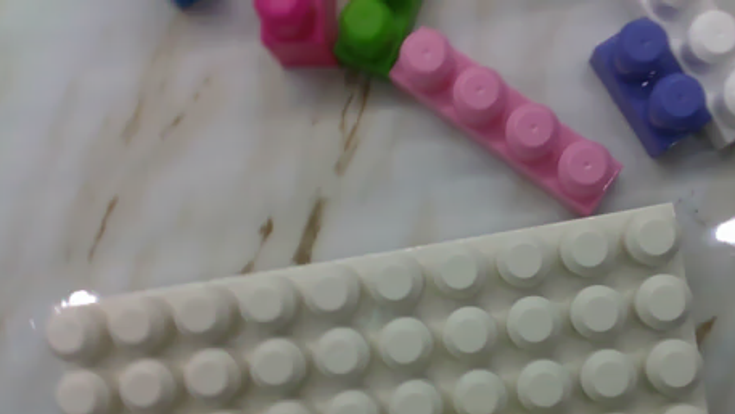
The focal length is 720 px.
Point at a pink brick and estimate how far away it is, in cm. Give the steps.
Location: (565, 161)
Endpoints: (403, 46), (606, 191)
Span in pixels = √((606 − 403)² + (191 − 46)²) = 249 px
True span ≈ 12.2 cm
Depth = focal length × true span / span in pixels = 720 × 12.2 / 249 = 35.3 cm
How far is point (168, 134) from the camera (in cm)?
39.5
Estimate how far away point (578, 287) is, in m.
0.358
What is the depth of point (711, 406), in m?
0.388
